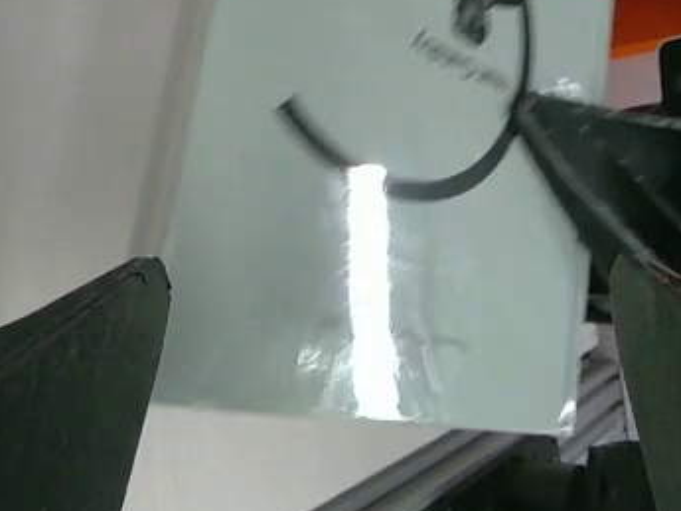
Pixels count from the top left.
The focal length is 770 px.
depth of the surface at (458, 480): 57.8 centimeters
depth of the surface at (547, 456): 67.5 centimeters
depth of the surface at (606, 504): 55.4 centimeters
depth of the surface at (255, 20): 18.3 centimeters
